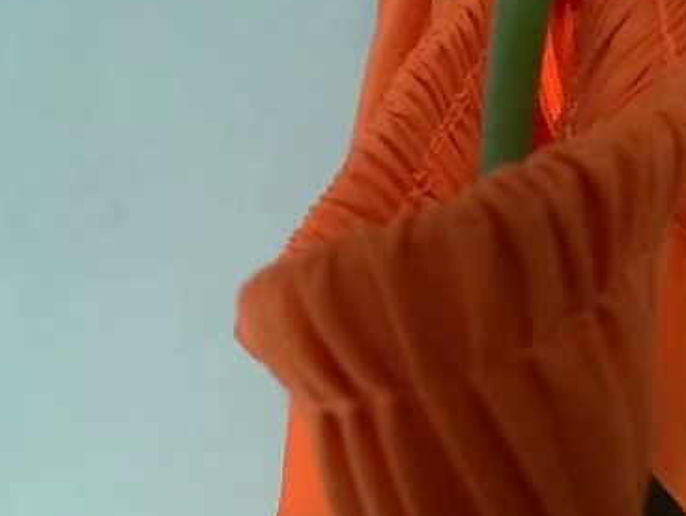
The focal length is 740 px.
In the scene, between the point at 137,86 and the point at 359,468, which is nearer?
the point at 359,468

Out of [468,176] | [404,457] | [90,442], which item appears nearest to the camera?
[404,457]

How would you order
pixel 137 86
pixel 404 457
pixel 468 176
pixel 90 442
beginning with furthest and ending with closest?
1. pixel 137 86
2. pixel 90 442
3. pixel 468 176
4. pixel 404 457

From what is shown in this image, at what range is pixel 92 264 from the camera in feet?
0.966

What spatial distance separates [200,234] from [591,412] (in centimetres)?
22.5

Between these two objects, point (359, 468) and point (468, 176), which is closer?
point (359, 468)

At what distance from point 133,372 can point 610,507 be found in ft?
0.723

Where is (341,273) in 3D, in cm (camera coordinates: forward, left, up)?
(6.6, 0.0, -0.1)

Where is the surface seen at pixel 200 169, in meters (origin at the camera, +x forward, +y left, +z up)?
(0.295, 0.054, 0.034)

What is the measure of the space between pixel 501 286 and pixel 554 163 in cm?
1.6

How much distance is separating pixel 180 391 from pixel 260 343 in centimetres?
19.3

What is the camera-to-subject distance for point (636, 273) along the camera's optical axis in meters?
0.077

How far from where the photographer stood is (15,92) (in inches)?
14.27

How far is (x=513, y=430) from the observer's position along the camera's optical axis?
0.067 m

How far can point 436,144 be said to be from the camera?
0.094m

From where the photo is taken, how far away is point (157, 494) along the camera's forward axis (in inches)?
9.40

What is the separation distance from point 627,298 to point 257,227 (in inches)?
8.10

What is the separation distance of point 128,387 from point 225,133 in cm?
10.6

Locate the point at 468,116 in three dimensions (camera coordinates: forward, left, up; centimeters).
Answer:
(9.6, -1.6, 1.8)

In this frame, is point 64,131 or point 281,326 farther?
point 64,131

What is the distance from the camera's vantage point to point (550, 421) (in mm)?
68

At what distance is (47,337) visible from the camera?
0.287 m

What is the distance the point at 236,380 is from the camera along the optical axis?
0.246m
